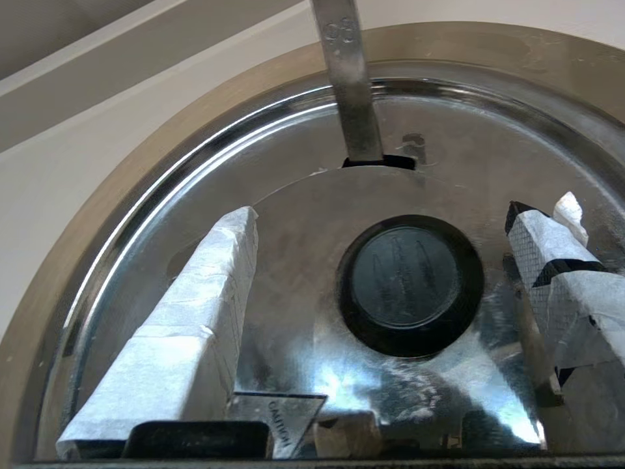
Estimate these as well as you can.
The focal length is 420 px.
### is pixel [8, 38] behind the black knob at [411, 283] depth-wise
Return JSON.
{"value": true}

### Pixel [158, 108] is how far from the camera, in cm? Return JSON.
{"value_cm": 25}

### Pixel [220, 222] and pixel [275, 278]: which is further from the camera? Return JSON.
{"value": "pixel [275, 278]"}

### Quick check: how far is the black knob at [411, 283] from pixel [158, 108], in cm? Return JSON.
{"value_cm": 19}

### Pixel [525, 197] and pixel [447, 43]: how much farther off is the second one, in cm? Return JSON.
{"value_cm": 4}

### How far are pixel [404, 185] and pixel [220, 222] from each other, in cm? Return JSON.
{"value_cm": 7}

